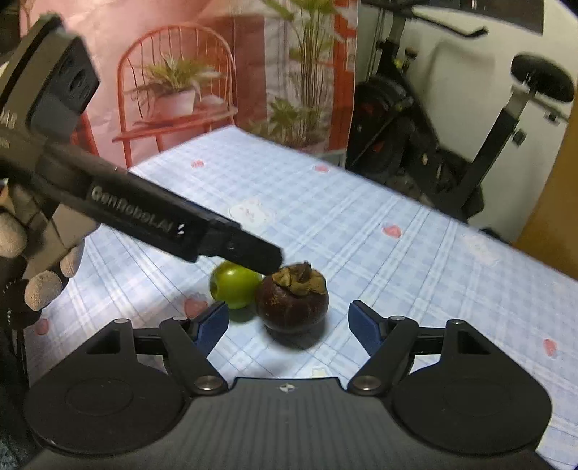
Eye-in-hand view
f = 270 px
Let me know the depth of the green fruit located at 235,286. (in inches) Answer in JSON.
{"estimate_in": 7.9}
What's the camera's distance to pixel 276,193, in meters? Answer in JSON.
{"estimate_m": 0.360}
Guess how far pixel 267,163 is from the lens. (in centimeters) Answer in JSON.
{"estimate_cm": 43.0}
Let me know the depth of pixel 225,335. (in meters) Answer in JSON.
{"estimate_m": 0.205}
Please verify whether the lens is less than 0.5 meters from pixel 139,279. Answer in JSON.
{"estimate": true}
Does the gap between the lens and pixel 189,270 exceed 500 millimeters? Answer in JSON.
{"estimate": false}
